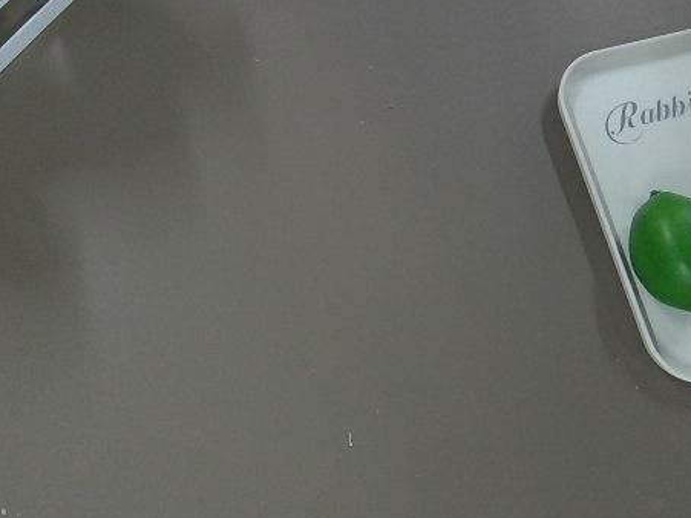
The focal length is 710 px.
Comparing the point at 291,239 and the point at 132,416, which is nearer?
the point at 132,416

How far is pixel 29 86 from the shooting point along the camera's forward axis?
17.76 inches

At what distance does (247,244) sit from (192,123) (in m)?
0.085

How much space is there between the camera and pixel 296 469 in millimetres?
399

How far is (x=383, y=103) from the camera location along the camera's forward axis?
45.5 centimetres

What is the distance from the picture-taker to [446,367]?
41.5 centimetres

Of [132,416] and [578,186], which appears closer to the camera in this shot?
[132,416]

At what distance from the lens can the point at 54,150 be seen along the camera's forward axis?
0.442 metres

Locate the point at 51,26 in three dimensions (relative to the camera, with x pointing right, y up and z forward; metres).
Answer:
(-0.185, 0.146, 0.462)

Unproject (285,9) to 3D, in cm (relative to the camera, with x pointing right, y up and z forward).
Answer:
(-3.9, 16.2, 46.9)

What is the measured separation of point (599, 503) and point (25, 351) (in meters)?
0.336

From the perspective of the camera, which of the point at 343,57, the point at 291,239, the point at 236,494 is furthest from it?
the point at 343,57

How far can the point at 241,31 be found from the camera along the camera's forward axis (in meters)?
0.464

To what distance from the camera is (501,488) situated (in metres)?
0.399

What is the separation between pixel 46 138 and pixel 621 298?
0.362 m

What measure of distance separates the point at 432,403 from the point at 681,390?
5.91 inches

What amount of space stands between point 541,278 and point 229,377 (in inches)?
7.67

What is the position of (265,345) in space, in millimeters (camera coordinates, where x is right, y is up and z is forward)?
(-46, -50, 416)

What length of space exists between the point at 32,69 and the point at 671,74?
1.349ft

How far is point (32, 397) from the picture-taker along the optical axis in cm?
40.6

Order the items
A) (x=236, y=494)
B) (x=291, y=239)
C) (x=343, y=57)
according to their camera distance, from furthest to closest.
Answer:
(x=343, y=57)
(x=291, y=239)
(x=236, y=494)

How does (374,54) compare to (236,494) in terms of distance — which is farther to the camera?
(374,54)

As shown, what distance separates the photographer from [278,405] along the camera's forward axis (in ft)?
1.338
